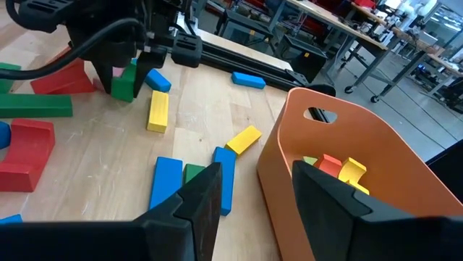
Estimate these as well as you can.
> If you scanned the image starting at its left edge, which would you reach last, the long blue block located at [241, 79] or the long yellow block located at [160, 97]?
the long blue block
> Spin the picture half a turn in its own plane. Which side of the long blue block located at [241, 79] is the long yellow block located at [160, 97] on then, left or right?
right
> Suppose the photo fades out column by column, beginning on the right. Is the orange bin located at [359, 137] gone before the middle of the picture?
yes
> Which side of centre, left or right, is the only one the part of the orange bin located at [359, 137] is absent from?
left
